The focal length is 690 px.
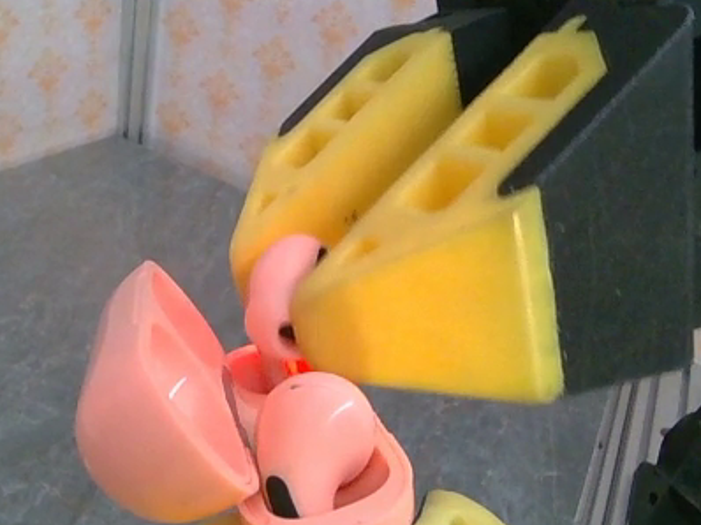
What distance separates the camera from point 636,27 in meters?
0.103

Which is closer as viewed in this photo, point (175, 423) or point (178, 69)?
point (175, 423)

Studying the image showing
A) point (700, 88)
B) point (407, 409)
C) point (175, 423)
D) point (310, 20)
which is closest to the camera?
point (175, 423)

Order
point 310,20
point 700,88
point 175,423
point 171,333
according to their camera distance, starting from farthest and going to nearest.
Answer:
point 310,20 > point 700,88 > point 171,333 > point 175,423

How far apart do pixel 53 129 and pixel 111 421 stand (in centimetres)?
88.6

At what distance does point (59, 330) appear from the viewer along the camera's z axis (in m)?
0.580

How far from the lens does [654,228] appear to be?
0.105m

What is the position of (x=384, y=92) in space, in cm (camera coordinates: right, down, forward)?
(0.6, -3.2, 13.3)

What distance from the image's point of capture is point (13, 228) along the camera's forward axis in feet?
2.286

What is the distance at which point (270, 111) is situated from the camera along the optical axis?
89.0 cm

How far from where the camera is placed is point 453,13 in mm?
153

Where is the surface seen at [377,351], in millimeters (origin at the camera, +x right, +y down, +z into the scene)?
(4, 13, 103)

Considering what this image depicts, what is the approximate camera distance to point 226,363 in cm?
10.0

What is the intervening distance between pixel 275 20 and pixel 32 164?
340 millimetres

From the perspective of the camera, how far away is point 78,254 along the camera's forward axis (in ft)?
2.240

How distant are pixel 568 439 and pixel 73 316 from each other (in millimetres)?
452

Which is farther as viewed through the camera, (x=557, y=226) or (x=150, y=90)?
(x=150, y=90)

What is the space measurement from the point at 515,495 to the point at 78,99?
0.705 meters

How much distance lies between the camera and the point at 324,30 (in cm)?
81.6

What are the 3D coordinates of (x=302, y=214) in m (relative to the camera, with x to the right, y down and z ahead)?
(-0.009, -0.009, 0.124)

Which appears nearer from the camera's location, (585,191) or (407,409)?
(585,191)

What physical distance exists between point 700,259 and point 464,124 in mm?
51
